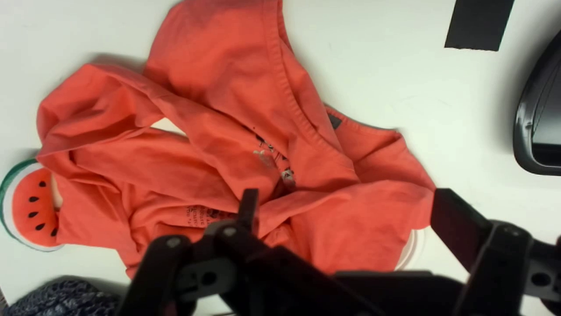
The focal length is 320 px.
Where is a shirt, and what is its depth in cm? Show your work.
Position in the image: (228, 57)
Edge pixels: (41, 141), (400, 133)
Size in the image = √((400 - 41)² + (141 - 133)²) = 359 px
Actual size ≈ 37.7 cm
Depth = focal length × actual size / size in the image = 320 × 37.7 / 359 = 33.6 cm
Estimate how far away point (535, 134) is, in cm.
33.2
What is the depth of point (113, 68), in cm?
33.3
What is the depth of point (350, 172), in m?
0.322
